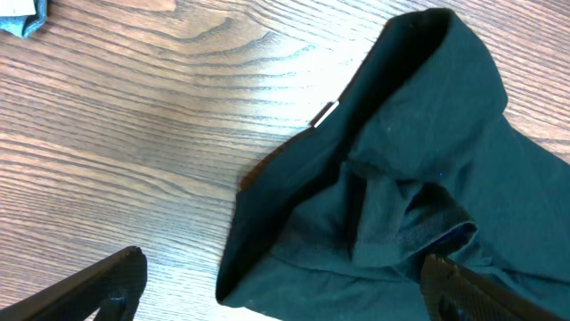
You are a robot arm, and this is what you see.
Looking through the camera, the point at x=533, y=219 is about 26 cm away.
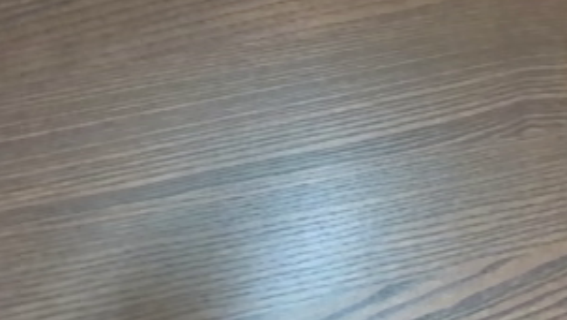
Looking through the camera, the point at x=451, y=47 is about 42 cm away.
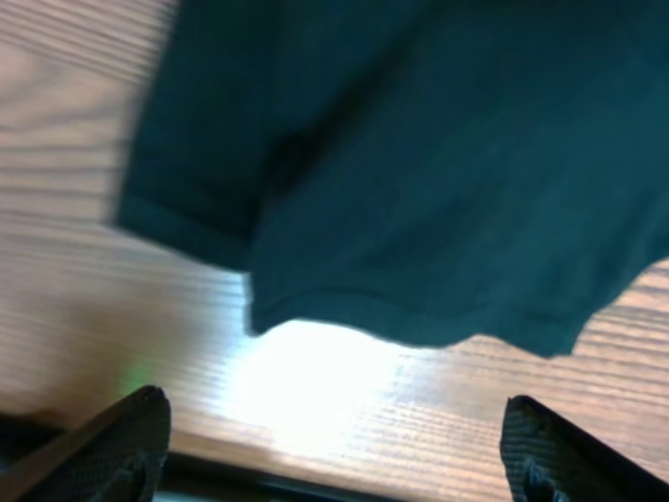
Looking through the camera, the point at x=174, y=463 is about 27 cm away.
